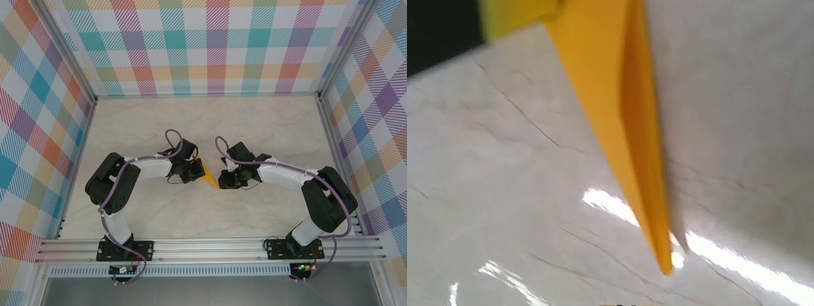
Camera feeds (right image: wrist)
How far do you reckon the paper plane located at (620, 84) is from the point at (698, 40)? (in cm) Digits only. 2.7
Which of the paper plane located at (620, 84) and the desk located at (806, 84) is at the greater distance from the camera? paper plane
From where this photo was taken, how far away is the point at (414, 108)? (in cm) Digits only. 18.6
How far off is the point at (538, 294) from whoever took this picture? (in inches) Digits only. 6.5
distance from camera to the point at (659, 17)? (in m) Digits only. 0.118
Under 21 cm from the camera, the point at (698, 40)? yes
